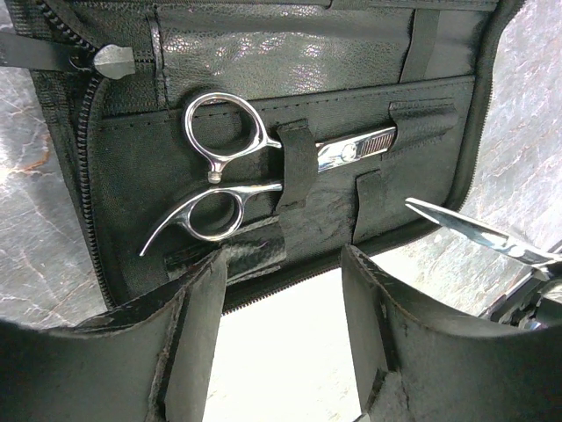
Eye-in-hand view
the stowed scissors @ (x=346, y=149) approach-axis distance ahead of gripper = 4.5 cm
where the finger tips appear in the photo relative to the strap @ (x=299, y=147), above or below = Below
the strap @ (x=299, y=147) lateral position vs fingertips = Right by 0.8 cm
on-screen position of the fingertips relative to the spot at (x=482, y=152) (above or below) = Below
